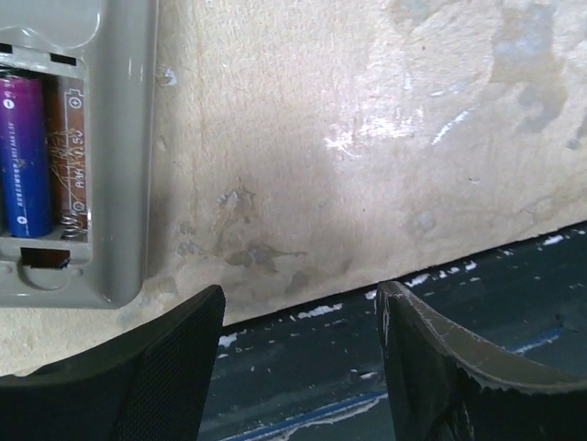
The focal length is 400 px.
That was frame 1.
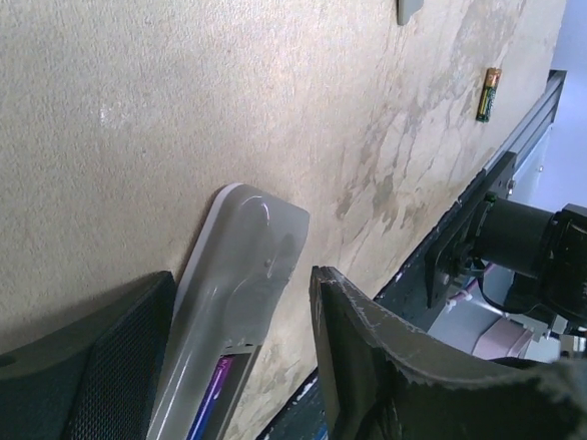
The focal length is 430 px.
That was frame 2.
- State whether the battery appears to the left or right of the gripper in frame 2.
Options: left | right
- right
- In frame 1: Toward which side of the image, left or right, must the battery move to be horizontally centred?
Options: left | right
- right
